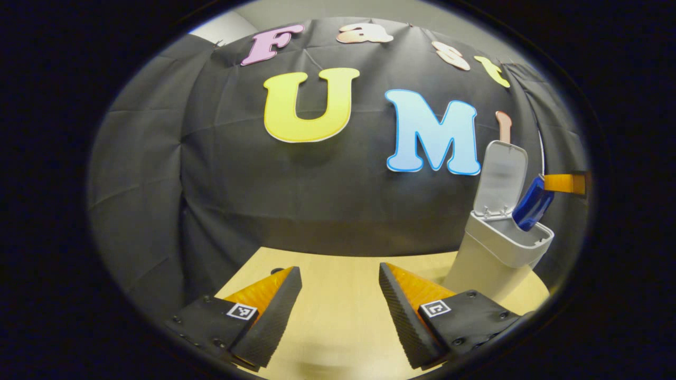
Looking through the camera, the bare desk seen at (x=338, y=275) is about 50.3 centimetres away.
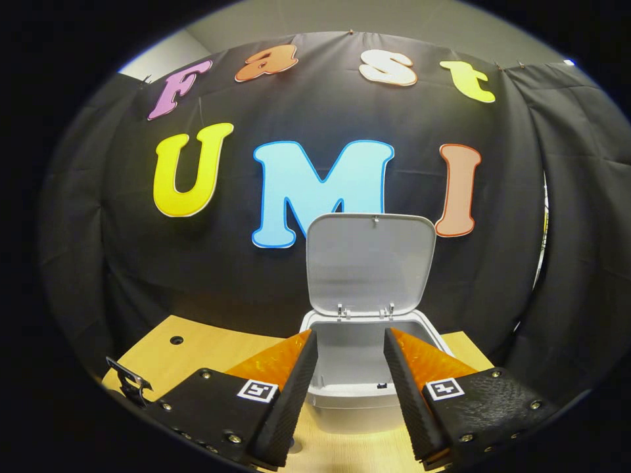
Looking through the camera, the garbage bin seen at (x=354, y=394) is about 16.7 centimetres away.
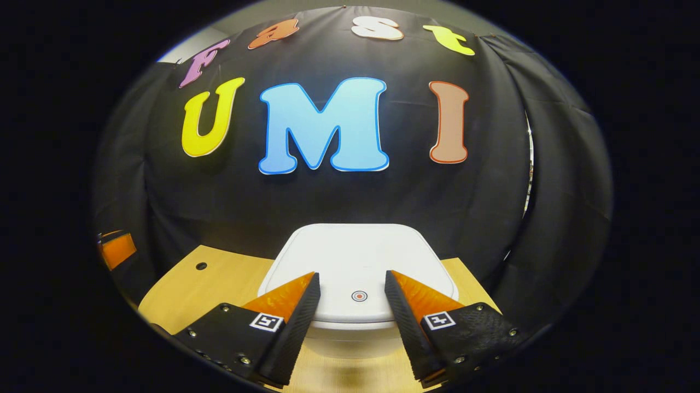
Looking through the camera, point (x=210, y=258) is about 48.7 centimetres away.
